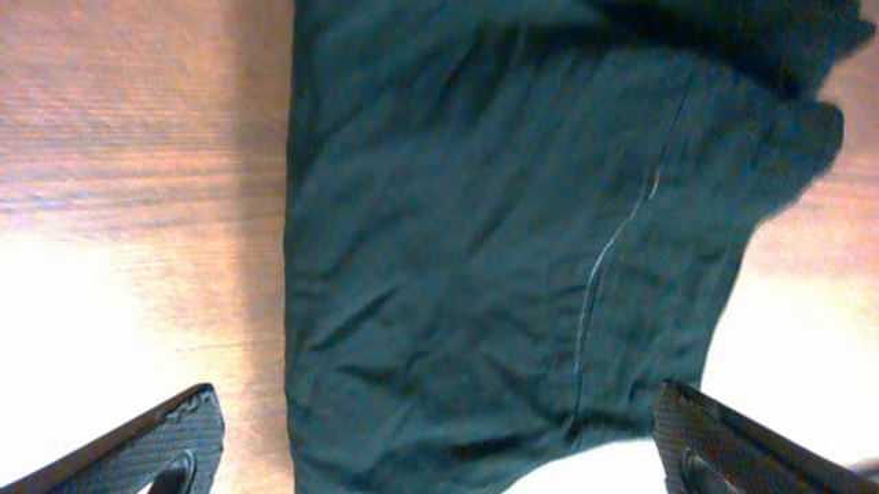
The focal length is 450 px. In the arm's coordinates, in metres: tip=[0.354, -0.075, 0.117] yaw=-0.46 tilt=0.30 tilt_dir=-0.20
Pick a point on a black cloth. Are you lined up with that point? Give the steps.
Black cloth: pixel (551, 148)
Where the gripper would land: (363, 224)
Gap right in the image ≈ 0.095 m
Gap up in the image ≈ 0.031 m
Image right, in the arm's axes = (cos(yaw), sin(yaw)) = (cos(-0.46), sin(-0.46)) = (0.896, -0.444)
Image up, in the arm's axes = (-sin(yaw), cos(yaw)) = (0.444, 0.896)
Move = gap right × image right + gap up × image up = 0.095 × (0.896, -0.444) + 0.031 × (0.444, 0.896) = (0.099, -0.014) m
Target = tip + move = (0.354, -0.075) + (0.099, -0.014) = (0.453, -0.089) m
Distance to move = √(0.099² + (-0.014)²) = 0.100 m
Lined up (within 0.02 m)? 0.100 ≥ 0.02, so no
